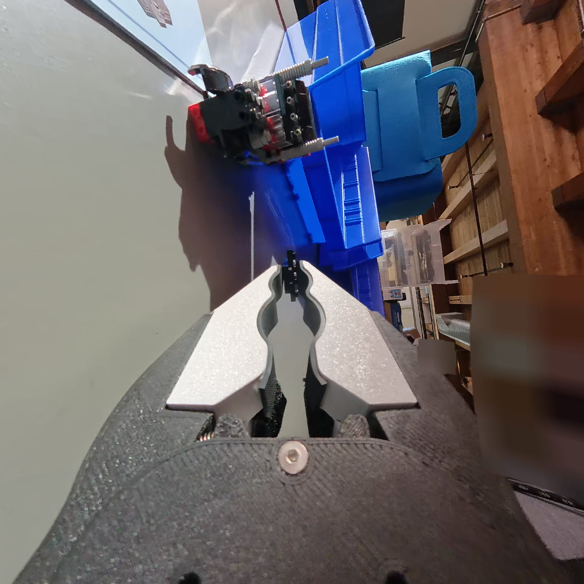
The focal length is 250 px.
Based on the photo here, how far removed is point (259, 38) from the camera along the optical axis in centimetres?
25.2

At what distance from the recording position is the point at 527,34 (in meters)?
3.103

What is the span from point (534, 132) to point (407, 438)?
4.692 meters

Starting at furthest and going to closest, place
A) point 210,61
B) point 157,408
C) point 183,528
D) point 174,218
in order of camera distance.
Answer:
1. point 210,61
2. point 174,218
3. point 157,408
4. point 183,528

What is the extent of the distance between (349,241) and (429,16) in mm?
5166

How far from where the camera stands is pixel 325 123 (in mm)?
471

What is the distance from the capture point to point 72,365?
0.219 ft

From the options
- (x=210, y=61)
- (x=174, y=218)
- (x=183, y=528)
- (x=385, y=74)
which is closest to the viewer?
(x=183, y=528)

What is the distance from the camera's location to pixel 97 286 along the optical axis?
0.246 feet

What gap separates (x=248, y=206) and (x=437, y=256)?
1.795 m

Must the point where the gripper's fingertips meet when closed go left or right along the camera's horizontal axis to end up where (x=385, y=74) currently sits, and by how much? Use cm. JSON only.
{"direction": "right", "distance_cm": 21.5}

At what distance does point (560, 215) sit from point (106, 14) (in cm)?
444.6

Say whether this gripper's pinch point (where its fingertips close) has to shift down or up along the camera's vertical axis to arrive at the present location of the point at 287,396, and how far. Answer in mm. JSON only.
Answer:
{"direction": "down", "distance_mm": 109}

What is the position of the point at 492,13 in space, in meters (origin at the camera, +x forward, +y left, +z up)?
(3.230, -2.649, 3.675)

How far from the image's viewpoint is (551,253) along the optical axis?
2972mm

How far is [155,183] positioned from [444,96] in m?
6.657

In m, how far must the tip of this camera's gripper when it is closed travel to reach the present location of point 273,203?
0.110

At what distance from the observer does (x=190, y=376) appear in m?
0.072

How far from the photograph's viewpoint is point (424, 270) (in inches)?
66.28

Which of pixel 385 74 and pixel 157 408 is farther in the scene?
pixel 385 74

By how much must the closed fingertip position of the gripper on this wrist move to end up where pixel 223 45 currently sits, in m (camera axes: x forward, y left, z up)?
(0.018, 0.048, 0.156)

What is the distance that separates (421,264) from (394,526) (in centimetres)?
188.3

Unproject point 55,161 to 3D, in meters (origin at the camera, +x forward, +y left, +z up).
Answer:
(0.068, 0.065, 0.036)

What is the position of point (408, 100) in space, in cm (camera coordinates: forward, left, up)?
(54.7, -25.9, 42.6)

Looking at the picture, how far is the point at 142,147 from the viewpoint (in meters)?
0.096

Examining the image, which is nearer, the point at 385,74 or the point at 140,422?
the point at 140,422

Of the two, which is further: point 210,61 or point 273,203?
point 273,203
